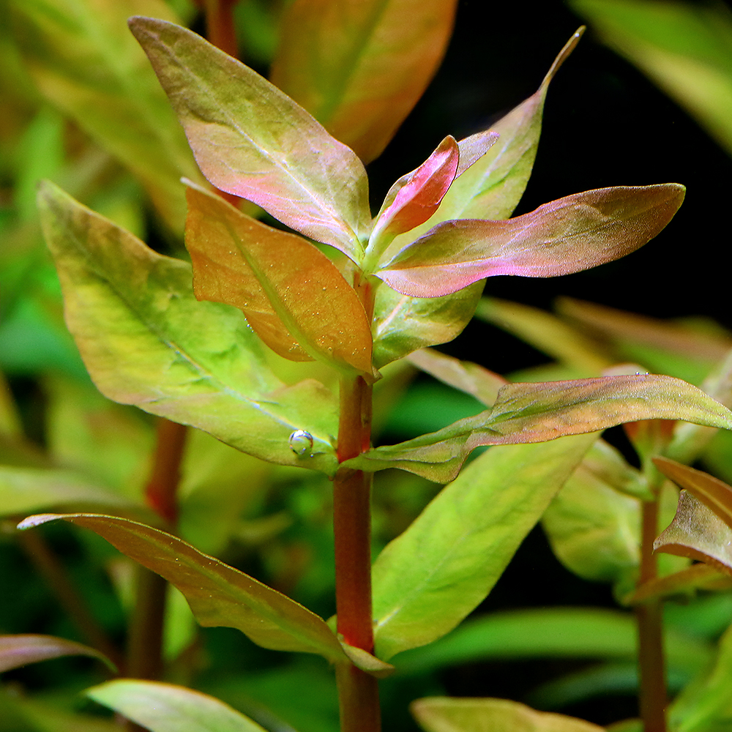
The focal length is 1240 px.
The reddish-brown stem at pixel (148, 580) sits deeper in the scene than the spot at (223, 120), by 60 millimetres.
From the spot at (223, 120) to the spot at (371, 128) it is 45 millimetres.
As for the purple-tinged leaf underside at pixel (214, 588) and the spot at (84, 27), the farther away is the spot at (84, 27).
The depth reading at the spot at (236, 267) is 95 millimetres.
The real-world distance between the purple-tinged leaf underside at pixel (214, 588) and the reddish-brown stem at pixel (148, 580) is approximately 63 millimetres.
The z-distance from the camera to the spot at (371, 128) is 143 millimetres.
